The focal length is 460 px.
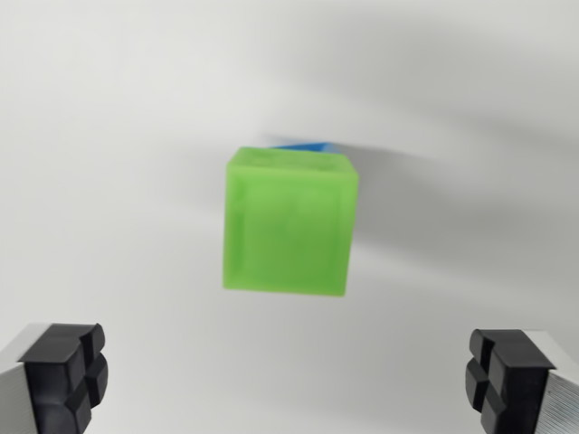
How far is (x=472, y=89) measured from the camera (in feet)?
0.90

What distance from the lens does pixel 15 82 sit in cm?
27.6

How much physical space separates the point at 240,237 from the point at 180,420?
8.67 inches

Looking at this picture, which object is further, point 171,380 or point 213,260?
point 171,380

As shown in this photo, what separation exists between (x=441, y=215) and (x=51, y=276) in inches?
10.38

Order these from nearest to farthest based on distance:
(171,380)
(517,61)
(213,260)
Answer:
1. (517,61)
2. (213,260)
3. (171,380)

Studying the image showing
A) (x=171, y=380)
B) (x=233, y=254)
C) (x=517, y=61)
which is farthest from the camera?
(x=171, y=380)

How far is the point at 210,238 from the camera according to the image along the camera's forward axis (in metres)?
0.30

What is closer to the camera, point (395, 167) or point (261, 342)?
point (395, 167)

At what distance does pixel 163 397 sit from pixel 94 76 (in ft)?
0.75

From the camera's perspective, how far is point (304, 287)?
0.651 feet

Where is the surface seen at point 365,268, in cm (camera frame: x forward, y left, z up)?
(30.9, -4.6, -3.4)

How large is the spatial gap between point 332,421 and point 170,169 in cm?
22.0

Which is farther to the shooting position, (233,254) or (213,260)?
(213,260)

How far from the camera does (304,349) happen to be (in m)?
0.33

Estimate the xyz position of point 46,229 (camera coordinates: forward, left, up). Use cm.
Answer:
(30.3, 16.4, -0.7)

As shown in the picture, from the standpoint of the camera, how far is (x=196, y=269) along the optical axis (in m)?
0.31

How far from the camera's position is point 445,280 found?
1.019ft

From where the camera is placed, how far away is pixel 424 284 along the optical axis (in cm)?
31.1

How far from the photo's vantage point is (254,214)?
0.19m

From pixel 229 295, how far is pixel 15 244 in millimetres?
145

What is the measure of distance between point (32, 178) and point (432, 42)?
26.0cm

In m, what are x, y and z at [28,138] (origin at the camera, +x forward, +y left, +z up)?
(0.286, 0.166, 0.049)
